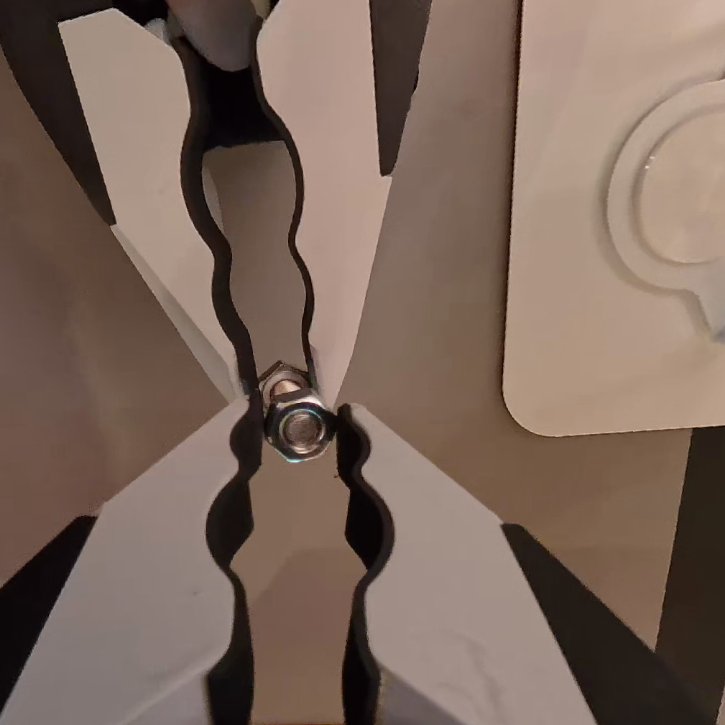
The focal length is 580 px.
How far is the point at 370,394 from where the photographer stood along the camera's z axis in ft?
1.00

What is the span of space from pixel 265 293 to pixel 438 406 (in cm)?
10.6

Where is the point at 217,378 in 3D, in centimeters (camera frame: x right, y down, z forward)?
(-4.1, 0.5, 16.2)

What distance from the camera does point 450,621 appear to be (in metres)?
0.07

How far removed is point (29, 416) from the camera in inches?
11.08

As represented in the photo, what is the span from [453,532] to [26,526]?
286mm

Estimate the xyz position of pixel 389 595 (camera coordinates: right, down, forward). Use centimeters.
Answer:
(0.4, 3.3, 7.8)

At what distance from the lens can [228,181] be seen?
0.918 ft

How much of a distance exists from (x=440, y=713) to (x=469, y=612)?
17mm

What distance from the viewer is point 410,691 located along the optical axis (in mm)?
63

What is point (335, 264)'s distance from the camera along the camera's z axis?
0.496 feet

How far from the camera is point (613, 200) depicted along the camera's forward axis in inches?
11.63

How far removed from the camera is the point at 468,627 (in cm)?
7.4

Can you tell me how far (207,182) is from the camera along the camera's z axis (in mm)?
191

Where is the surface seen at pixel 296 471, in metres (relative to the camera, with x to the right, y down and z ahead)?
(-0.036, 0.059, 0.305)
